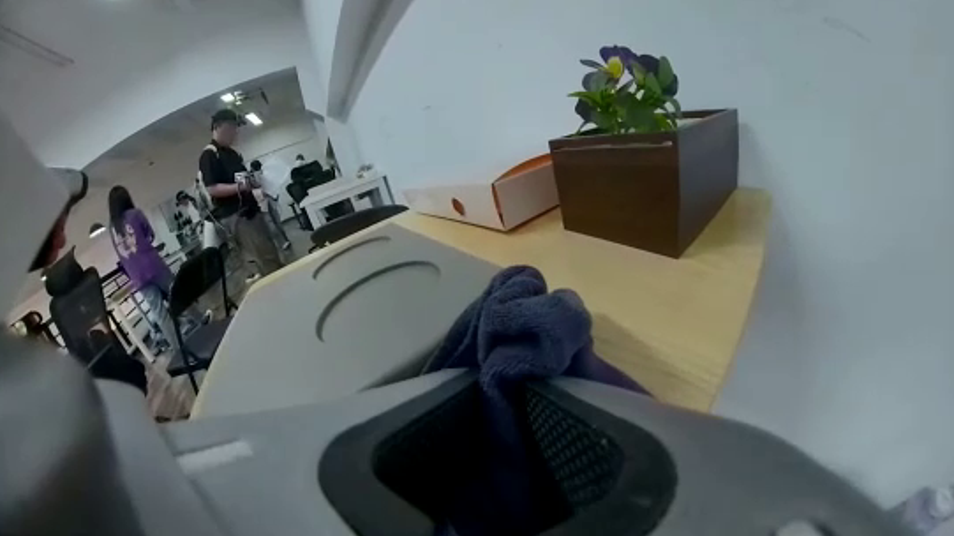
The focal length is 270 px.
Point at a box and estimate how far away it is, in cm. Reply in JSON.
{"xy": [505, 201], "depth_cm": 29.8}
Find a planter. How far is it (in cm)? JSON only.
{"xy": [646, 191], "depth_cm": 18.4}
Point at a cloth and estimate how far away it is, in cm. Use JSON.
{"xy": [521, 332], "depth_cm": 10.3}
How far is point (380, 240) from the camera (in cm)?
25.4
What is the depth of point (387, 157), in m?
1.51
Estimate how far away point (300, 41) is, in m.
2.02
